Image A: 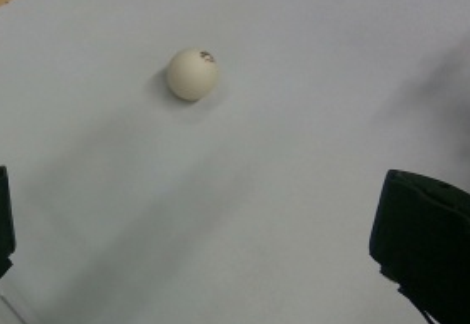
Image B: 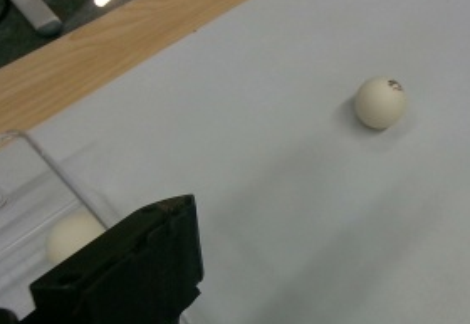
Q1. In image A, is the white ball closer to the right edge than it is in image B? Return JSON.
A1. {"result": "no"}

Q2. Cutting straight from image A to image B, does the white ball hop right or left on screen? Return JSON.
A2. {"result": "right"}

